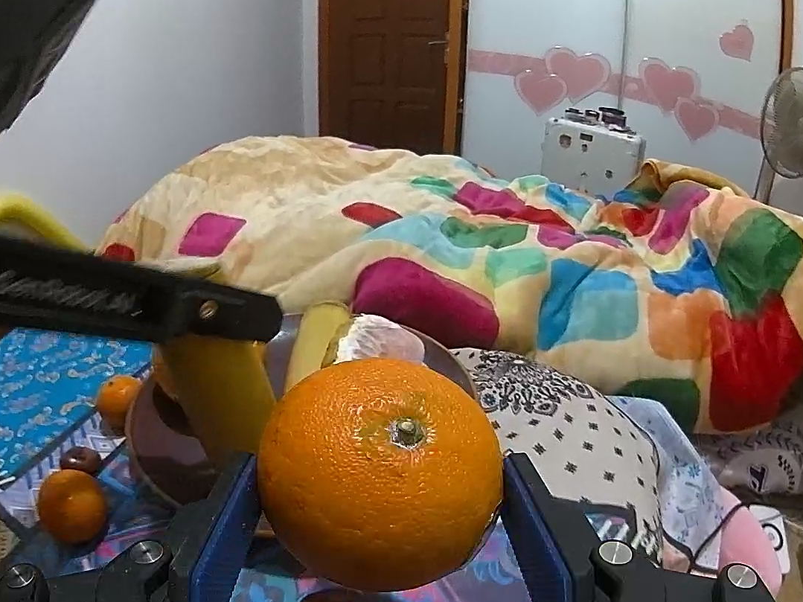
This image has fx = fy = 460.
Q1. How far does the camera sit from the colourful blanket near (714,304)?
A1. Roughly 43.9 centimetres

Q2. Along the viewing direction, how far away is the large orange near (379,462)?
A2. Roughly 9.6 centimetres

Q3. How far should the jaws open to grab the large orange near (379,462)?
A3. Roughly 5.8 centimetres

